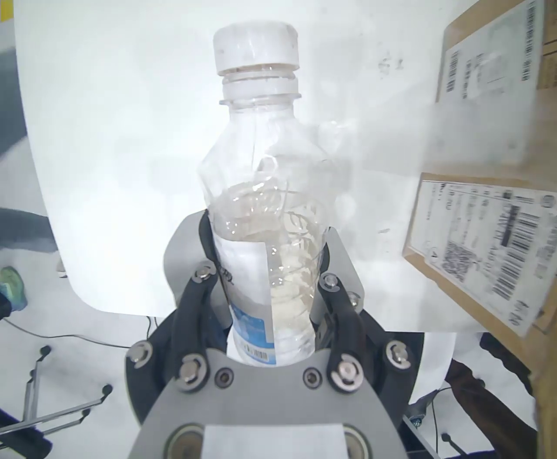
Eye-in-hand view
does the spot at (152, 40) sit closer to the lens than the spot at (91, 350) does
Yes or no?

yes

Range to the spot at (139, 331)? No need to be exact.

It's roughly 111 centimeters from the lens.

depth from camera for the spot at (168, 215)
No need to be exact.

It's roughly 25 centimeters from the lens.

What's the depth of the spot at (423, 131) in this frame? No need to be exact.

It's 20 centimeters away.

